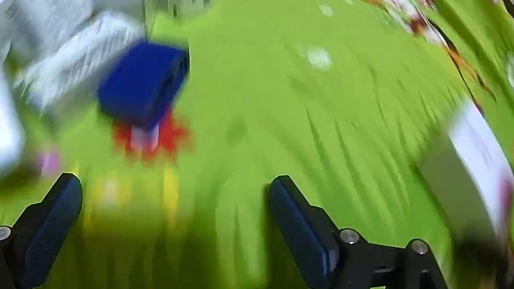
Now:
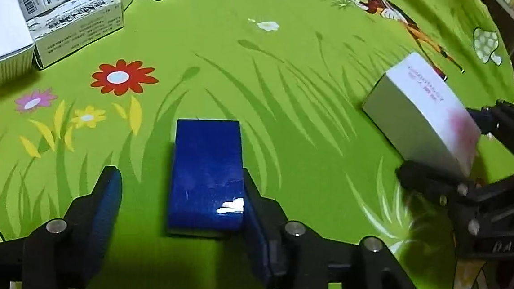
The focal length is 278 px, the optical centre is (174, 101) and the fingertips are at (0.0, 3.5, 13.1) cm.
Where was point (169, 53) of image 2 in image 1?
[206, 104]
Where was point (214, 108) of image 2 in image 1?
[264, 181]
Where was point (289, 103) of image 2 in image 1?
[346, 168]
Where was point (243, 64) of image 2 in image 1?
[294, 117]
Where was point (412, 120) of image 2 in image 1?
[467, 191]
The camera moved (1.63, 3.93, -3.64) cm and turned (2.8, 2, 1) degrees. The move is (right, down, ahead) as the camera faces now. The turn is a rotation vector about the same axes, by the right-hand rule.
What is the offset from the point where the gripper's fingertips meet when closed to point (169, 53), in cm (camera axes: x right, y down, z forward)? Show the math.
Same point in image 1: (206, 104)
Lens distortion: small
Without the rotation = (206, 104) rotated by (-2.8, -2, -1) degrees = (196, 117)
Parallax in y = 117 - 53 = 64 px
Pixels from centre = 117 - 101 = 16 px
Depth = (focal length * move down - pixels from centre * move ahead) / parallax = (278 * 3.93 - 16 * (-3.64)) / 64 = (1092.54 - (-58.24)) / 64 = 1150.78 / 64 = 18.0 cm
Right of the camera = (x - centre x) * depth / focal length = (169 - 174) * 18.0 / 278 = -0.3 cm
Down from the camera = (y - centre y) * depth / focal length = (53 - 101) * 18.0 / 278 = -3.1 cm
Offset = (right, down, depth) - fingertips = (-0.3, -3.1, 18.0) - (0.0, 3.5, 13.1) = (-0.3, -6.6, 4.9) cm
If I closed now, would that point be between the fingertips? no
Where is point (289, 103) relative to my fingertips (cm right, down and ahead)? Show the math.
Same point in image 1: (346, 168)
Lens distortion: too large to triangulate
Depth by eye: about 15.8 cm
Right of the camera: about 7.0 cm
Down from the camera: about 0.1 cm
Offset = (right, down, depth) - fingertips = (7.0, 0.1, 15.8) - (0.0, 3.5, 13.1) = (7.0, -3.4, 2.7) cm
If I closed now, would that point be between the fingertips? no
